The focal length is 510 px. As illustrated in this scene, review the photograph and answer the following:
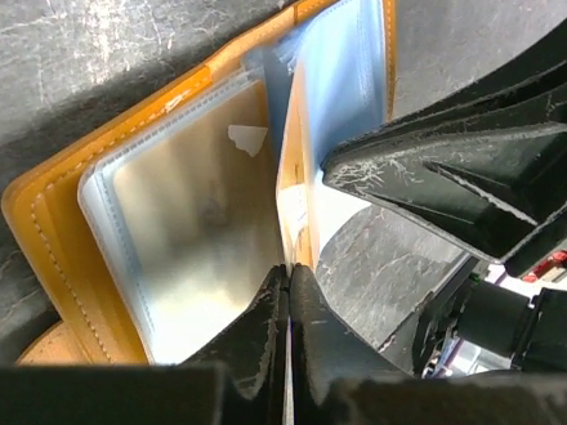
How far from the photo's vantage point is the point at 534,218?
0.18 meters

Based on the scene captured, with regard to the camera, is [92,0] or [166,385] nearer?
[166,385]

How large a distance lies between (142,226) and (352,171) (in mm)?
86

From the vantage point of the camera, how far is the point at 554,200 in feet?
0.59

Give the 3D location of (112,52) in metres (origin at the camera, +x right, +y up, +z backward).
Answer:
(-0.037, 0.035, -0.111)

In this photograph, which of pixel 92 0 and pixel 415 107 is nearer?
pixel 92 0

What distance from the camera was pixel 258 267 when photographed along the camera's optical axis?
0.544 feet

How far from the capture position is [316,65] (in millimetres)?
162

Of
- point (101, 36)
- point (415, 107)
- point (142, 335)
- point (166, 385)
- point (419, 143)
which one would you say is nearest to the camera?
point (166, 385)

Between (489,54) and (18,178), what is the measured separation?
32.9 cm

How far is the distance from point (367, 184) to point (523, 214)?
0.191 feet

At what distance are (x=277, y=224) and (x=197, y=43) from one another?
0.06 m

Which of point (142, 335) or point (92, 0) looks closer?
point (92, 0)

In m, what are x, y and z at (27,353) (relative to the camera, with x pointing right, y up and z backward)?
(-0.058, -0.032, -0.115)

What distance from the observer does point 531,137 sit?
171 mm

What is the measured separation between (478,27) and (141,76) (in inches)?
10.22

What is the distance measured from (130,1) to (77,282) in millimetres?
62

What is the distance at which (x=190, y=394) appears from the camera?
33 millimetres

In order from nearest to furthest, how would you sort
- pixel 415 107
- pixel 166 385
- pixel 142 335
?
pixel 166 385 → pixel 142 335 → pixel 415 107

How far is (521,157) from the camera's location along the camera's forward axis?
7.02 inches

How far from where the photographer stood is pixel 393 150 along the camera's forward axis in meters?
0.17

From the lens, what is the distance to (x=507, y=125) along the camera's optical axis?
16.4cm

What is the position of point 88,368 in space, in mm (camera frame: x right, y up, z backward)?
(-13, -11, -34)
